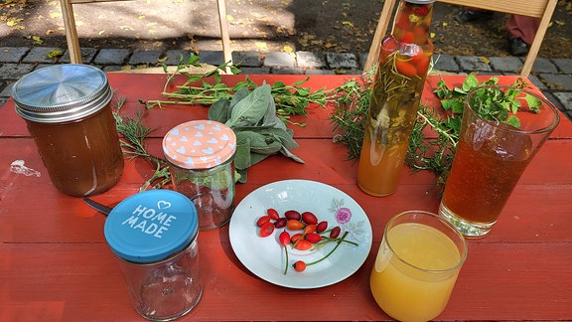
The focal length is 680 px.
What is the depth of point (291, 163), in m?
0.903
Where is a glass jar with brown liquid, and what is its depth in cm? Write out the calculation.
Location: (71, 126)
Edge pixels: (48, 67), (99, 192)
Size in pixels = √((99 − 48)² + (192 − 67)²) = 135 px
Actual size ≈ 15.3 cm
Distance from the camera = focal length × actual size / size in pixels = 680 × 15.3 / 135 = 77.1 cm
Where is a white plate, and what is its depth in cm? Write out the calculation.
Location: (300, 202)
Edge pixels: (229, 229), (370, 239)
Size in pixels = √((370 − 229)² + (239 − 229)²) = 141 px
Actual size ≈ 16.5 cm
Distance from the camera = focal length × actual size / size in pixels = 680 × 16.5 / 141 = 79.6 cm
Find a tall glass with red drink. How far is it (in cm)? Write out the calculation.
Location: (493, 159)
Edge pixels: (455, 225), (530, 91)
Size in pixels = √((530 − 455)² + (225 − 91)²) = 154 px
Actual size ≈ 17.2 cm
Distance from the camera = focal length × actual size / size in pixels = 680 × 17.2 / 154 = 75.9 cm
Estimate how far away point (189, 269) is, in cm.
73.3
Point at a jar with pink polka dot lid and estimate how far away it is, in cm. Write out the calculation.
Location: (204, 168)
Edge pixels: (192, 121), (218, 227)
Size in pixels = √((218 − 192)² + (227 − 121)²) = 109 px
Actual size ≈ 12.3 cm
Distance from the camera = focal length × actual size / size in pixels = 680 × 12.3 / 109 = 76.7 cm
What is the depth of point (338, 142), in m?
0.946
